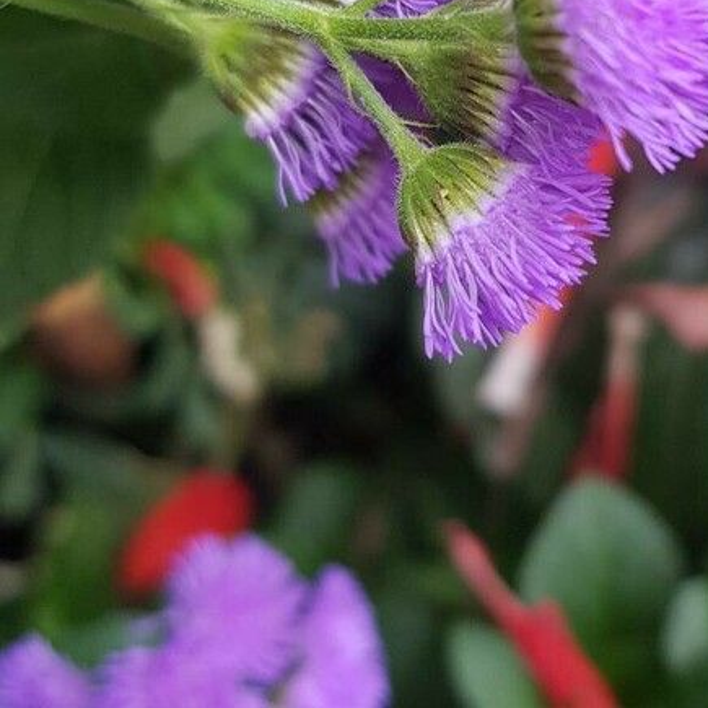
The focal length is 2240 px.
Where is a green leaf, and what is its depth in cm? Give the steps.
Location: (604, 570)
Edges: (580, 482), (632, 674)
Span in pixels = sqrt((632 - 580)^2 + (674 - 482)^2) = 199 px
Actual span: about 1.5 cm
Depth = focal length * actual span / span in pixels = 2240 * 1.5 / 199 = 16.9 cm
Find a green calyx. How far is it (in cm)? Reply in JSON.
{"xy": [542, 23], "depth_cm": 9.4}
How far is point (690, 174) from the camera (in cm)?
20.5
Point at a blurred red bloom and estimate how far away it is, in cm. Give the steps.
Location: (183, 526)
Edges: (119, 578), (241, 480)
Span in pixels = sqrt((241 - 119)^2 + (578 - 480)^2) = 156 px
Actual span: about 1.2 cm
Depth = focal length * actual span / span in pixels = 2240 * 1.2 / 156 = 17.2 cm
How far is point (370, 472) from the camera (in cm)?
18.9
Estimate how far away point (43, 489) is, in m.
0.17
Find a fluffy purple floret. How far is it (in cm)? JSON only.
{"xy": [648, 20], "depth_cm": 9.2}
